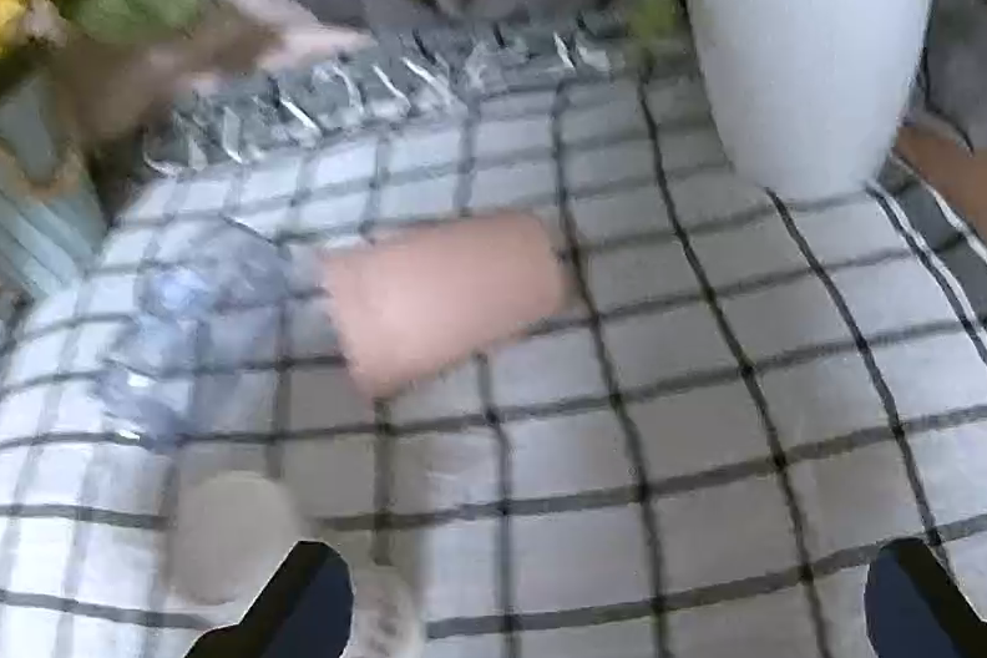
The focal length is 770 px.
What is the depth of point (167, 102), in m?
0.548
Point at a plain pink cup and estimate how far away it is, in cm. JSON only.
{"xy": [420, 302], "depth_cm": 34.4}
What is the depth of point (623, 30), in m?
0.547
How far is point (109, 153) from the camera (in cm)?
54.6
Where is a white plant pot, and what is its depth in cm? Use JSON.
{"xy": [808, 49], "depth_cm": 36.2}
